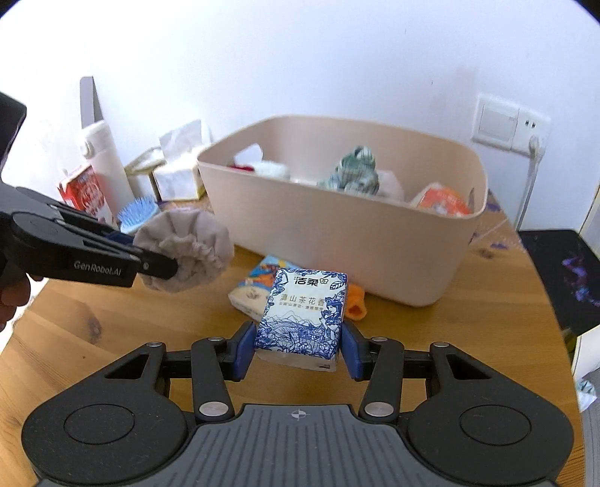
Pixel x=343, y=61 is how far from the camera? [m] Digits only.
0.347
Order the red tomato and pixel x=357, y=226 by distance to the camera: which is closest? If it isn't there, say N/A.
N/A
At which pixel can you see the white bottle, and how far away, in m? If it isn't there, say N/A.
x=101, y=165, 0.317 m
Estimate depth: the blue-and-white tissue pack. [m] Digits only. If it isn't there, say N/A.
0.124
